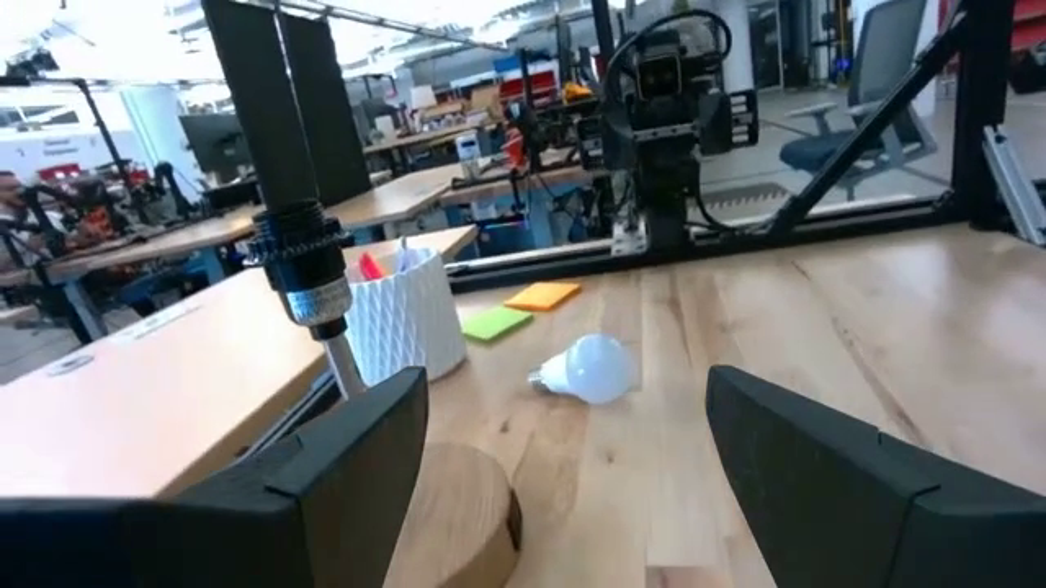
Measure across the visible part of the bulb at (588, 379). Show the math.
Physical span ≈ 5.3 cm
Edges: (568, 350), (604, 402)
Apparent span = √((604 − 568)² + (402 − 350)²) = 63 px
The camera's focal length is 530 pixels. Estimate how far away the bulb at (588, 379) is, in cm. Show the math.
Distance from the camera = focal length × physical span / apparent span = 530 × 5.3 / 63 = 44.6 cm
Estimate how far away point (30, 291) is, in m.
2.95
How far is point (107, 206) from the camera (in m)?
3.36
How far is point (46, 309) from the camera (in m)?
2.99
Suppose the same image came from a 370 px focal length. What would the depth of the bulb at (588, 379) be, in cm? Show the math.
Distance from the camera = focal length × physical span / apparent span = 370 × 5.3 / 63 = 31.1 cm
